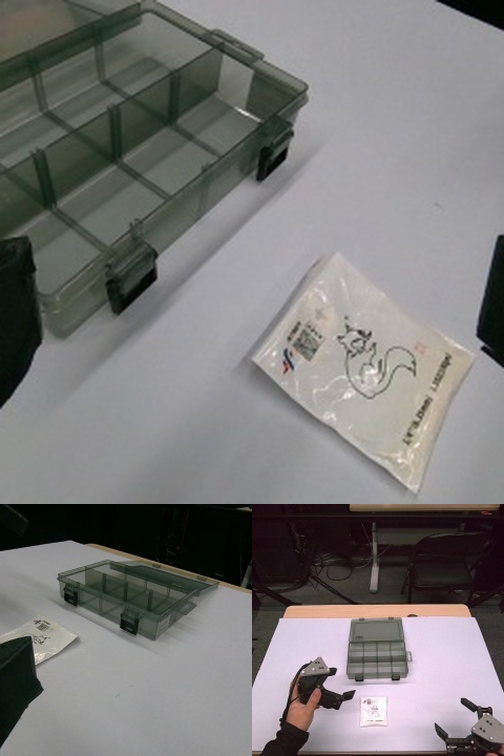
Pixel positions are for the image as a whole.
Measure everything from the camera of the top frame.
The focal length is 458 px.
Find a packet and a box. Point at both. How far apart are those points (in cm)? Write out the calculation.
Packet: at (361, 364), depth ≈ 21.3 cm
Box: at (70, 158), depth ≈ 23.1 cm
Difference in the image plane ≈ 17.5 cm
Depth difference = 23.1 − 21.3 = 1.8 cm
Straight-line distance = √(difference in the image plane² + depth difference²) = √(17.5² + 1.8²) = 17.6 cm
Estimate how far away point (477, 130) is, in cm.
34.6
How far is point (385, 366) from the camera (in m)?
0.212
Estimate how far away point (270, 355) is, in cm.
20.4
